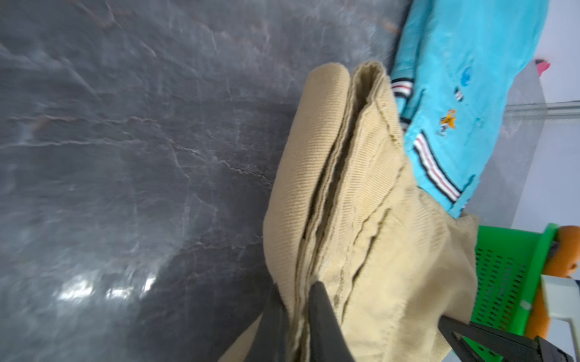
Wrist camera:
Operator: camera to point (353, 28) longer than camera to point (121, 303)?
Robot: yep
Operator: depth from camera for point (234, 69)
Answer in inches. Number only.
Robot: 4.7
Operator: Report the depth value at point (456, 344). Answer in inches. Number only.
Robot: 8.6
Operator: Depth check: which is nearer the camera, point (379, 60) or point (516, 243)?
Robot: point (379, 60)
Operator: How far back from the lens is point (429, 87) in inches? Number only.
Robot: 6.8
